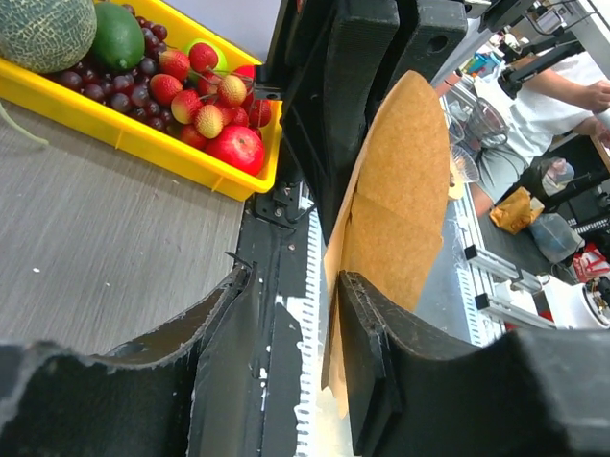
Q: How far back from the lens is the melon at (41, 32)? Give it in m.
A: About 0.341 m from the camera.
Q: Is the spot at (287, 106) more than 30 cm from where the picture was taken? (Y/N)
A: N
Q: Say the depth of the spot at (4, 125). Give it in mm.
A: It's 393 mm away.
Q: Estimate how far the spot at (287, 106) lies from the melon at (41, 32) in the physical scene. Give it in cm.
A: Estimated: 29.2 cm.
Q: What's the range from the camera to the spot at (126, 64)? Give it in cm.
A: Looks like 43.2 cm.
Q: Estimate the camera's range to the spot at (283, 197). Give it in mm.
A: I'd estimate 558 mm.
